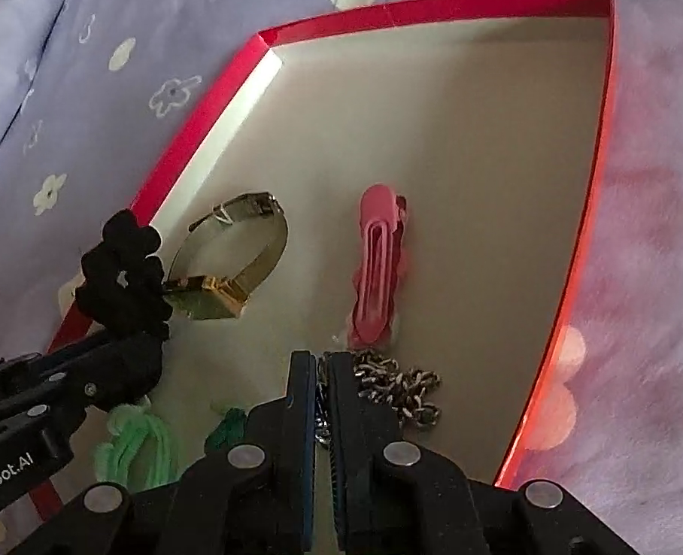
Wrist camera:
(1) Let me know the depth of point column 164, row 20. Use centimetres.
Solution: The camera is 35.7 centimeters from point column 164, row 20.
(2) Give the depth of point column 116, row 417 relative to the camera. Use centimetres.
Solution: Somewhere near 17.0 centimeters.
(3) I need to know which of point column 444, row 113 and point column 498, row 184 is farther from the camera.
Solution: Looks like point column 444, row 113.
(4) Compute the norm of the vector from point column 660, row 177 to point column 498, row 184. Use centimetres.
Solution: Around 6.0 centimeters, point to point.
(5) Please report the distance between the lens and point column 660, row 177. Use centimetres.
Solution: 12.6 centimeters or so.
(6) camera to point column 531, row 447 distance pls
Use centimetres.
Solution: It's about 11.1 centimeters away.
(7) What's the range from the camera to point column 180, row 316? Use centimetres.
Solution: Its depth is about 20.5 centimeters.
(8) Could you work out the distance between point column 531, row 447 and point column 444, row 113? Use centimetres.
Solution: Best guess: 13.4 centimeters.
